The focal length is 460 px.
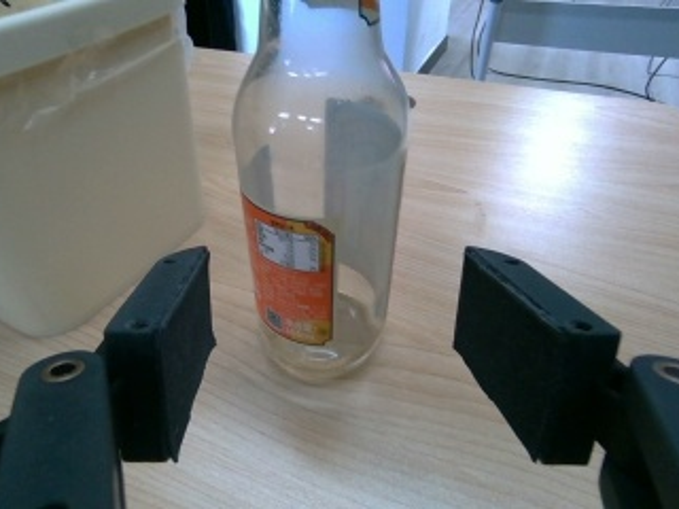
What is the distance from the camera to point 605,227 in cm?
30.9

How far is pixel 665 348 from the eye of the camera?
238 mm

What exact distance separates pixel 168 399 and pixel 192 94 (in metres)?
0.475

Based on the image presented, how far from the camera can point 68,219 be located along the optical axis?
210mm

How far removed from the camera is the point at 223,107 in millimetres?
456

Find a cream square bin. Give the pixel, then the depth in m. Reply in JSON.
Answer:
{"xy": [26, 160], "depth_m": 0.180}

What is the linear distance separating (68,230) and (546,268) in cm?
26.1

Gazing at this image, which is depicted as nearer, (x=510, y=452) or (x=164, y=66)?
(x=510, y=452)

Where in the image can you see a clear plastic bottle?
(319, 200)

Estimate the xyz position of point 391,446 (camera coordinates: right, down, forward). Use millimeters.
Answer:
(21, 80, 195)

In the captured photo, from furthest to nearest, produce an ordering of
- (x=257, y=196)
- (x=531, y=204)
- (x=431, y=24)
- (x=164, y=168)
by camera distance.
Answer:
(x=431, y=24), (x=531, y=204), (x=164, y=168), (x=257, y=196)

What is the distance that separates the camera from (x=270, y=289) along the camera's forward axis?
0.603ft

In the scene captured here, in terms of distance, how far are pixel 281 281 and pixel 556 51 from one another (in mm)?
2567

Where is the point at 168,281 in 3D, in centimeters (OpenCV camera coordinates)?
(-3.2, 0.5, 8.4)

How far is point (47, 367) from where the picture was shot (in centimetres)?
6.2

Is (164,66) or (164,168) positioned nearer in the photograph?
(164,66)

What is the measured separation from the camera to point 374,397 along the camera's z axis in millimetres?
212

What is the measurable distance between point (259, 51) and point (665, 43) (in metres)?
1.869

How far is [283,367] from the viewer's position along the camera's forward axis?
0.715 feet
